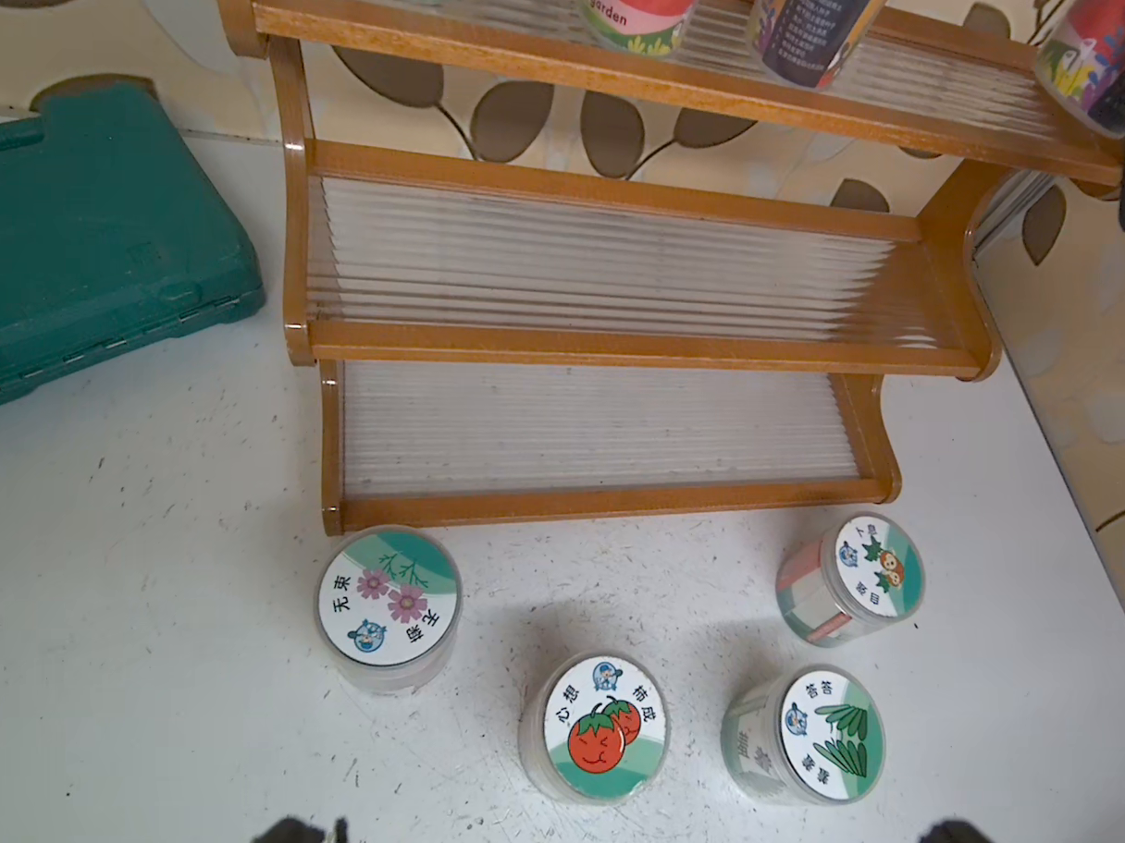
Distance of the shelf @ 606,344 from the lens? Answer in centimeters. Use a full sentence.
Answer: Looking through the camera, the shelf @ 606,344 is about 37.7 centimeters away.
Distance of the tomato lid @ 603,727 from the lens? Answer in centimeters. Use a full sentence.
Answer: Looking through the camera, the tomato lid @ 603,727 is about 36.6 centimeters away.
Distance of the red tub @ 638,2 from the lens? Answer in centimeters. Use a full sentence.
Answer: Looking through the camera, the red tub @ 638,2 is about 26.8 centimeters away.
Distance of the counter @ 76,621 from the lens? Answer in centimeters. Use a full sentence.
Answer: Looking through the camera, the counter @ 76,621 is about 38.4 centimeters away.
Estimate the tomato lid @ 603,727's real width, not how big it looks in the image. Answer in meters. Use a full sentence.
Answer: The tomato lid @ 603,727 has a width of 0.075 meters.
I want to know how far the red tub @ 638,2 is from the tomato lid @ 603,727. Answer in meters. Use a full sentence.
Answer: Measured in 3D, the distance from the red tub @ 638,2 to the tomato lid @ 603,727 is 0.343 meters.
